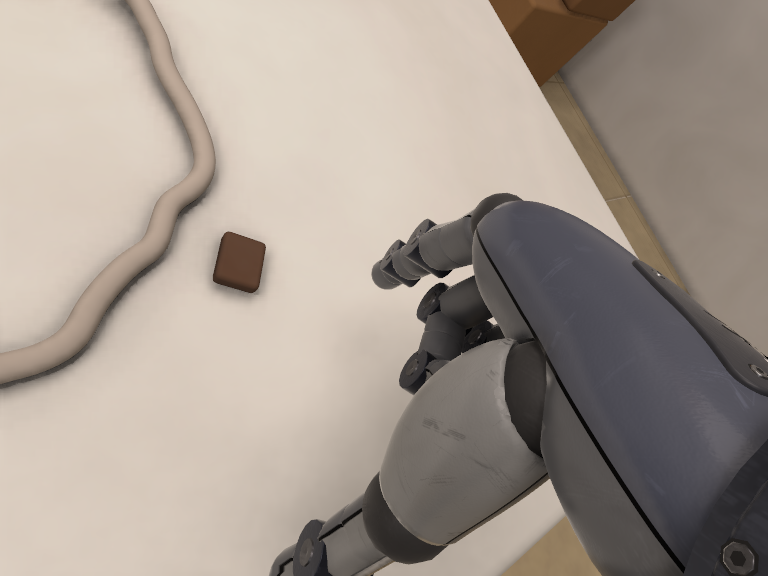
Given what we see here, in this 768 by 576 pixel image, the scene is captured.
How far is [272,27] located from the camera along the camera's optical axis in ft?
1.264

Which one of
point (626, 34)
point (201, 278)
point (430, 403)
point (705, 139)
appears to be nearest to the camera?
point (430, 403)

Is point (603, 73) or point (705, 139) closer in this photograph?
point (705, 139)

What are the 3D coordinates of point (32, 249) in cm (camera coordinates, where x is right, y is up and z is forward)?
(-15.8, 1.7, 23.6)

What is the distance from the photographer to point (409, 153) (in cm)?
40.9

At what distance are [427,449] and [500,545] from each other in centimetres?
24.0

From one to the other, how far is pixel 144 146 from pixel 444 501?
0.862 ft

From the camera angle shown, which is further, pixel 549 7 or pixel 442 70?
pixel 549 7

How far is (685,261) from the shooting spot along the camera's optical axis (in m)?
2.167

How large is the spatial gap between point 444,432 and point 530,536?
0.862ft

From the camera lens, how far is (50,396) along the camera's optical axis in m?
0.217

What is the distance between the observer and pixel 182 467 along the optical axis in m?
0.232

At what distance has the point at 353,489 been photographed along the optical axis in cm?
27.0

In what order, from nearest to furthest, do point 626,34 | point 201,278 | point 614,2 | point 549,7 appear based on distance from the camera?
1. point 201,278
2. point 549,7
3. point 614,2
4. point 626,34

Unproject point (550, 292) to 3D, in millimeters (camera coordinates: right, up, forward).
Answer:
(32, -1, 101)

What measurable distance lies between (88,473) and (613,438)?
0.212m

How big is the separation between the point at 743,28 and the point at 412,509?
2374 mm

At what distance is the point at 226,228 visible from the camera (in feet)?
0.965

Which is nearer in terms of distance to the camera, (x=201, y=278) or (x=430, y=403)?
(x=430, y=403)

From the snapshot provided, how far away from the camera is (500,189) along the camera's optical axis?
456mm

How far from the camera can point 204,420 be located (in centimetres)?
24.5

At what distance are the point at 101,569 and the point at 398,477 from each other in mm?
160

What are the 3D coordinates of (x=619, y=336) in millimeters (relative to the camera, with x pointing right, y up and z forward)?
(39, -8, 86)
